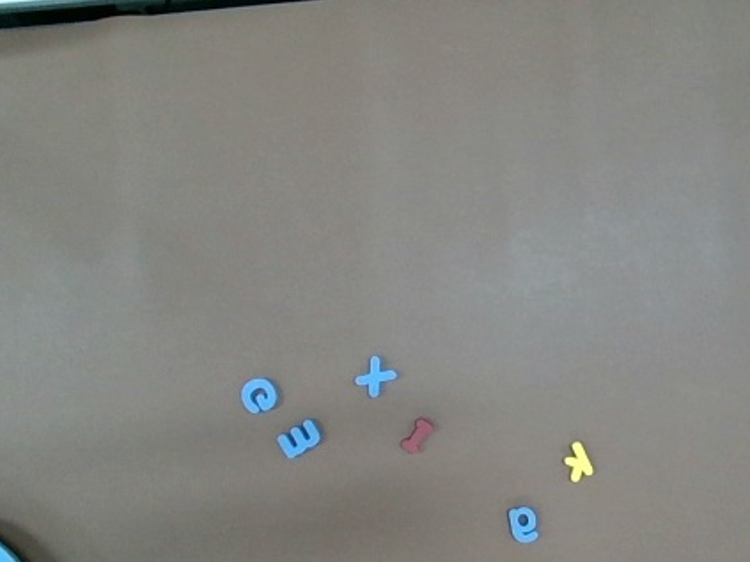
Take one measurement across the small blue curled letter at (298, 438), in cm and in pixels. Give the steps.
Physical size ≈ 4.0 cm
Edge pixels: (281, 449), (318, 428)
Size in the image = √((318 - 281)² + (449 - 428)²) = 43 px
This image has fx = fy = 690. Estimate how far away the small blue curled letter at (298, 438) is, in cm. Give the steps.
Depth = focal length × physical size / size in the image = 690 × 4.0 / 43 = 64.2 cm
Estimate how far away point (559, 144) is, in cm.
63.3
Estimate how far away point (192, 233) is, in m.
0.633
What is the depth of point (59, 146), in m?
0.630
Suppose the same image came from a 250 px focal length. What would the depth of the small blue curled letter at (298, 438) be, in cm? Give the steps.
Depth = focal length × physical size / size in the image = 250 × 4.0 / 43 = 23.3 cm
